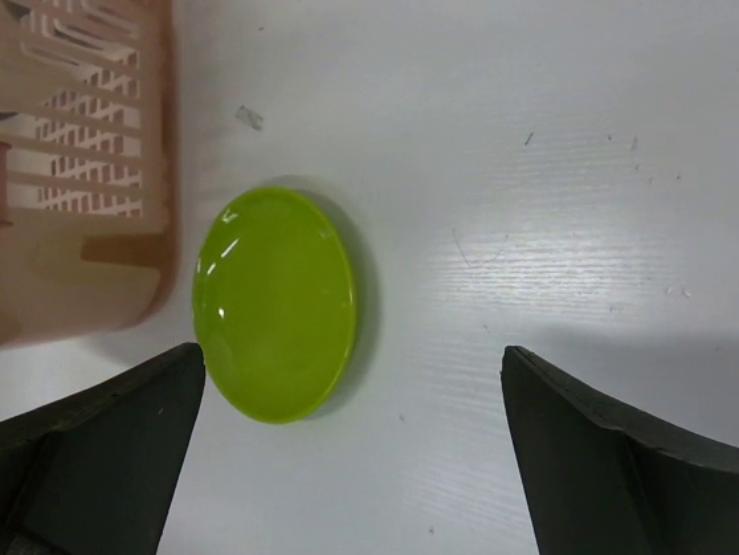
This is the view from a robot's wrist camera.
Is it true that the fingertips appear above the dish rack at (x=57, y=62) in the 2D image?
No
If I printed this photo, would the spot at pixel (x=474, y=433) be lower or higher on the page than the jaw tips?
Lower
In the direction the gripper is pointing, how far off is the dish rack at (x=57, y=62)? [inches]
9.3 inches
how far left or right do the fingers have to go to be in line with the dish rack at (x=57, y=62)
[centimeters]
19.4 centimeters to the left
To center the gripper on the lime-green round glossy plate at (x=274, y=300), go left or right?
Left
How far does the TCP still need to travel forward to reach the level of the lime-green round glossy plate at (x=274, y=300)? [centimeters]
13.2 centimeters
